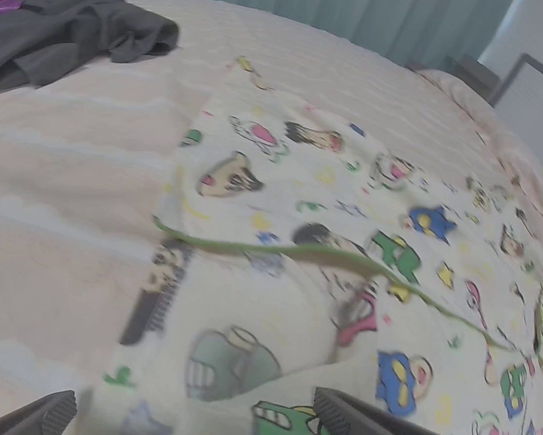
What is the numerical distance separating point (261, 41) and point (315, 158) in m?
0.40

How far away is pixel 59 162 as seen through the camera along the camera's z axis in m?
0.14

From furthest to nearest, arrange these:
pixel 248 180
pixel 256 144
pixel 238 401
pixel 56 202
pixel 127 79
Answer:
pixel 127 79, pixel 256 144, pixel 248 180, pixel 56 202, pixel 238 401

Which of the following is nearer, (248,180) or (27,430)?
(27,430)

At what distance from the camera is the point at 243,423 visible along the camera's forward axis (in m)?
0.08

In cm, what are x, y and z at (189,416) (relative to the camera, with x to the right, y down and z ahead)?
(-2.9, 8.0, 7.9)

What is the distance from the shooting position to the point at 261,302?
0.409 feet

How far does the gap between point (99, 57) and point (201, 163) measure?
27.7 cm

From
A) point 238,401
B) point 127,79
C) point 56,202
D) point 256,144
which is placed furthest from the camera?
point 127,79

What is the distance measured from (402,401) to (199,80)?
0.34 m

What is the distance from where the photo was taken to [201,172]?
6.76 inches

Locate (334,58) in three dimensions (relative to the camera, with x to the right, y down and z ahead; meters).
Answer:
(0.169, -0.383, 0.597)

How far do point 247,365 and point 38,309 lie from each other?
0.11 metres

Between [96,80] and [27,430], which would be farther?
[96,80]

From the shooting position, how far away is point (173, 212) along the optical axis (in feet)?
0.47

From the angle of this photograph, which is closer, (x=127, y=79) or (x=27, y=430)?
(x=27, y=430)

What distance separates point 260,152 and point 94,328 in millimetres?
172

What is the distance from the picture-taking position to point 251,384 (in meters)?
0.10

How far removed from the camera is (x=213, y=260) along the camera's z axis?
131mm

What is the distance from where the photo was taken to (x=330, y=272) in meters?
0.15

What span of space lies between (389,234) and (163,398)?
0.610 ft

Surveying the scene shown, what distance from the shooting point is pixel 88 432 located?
6.0 cm

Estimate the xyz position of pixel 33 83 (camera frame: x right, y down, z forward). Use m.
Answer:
(-0.248, -0.172, 0.194)
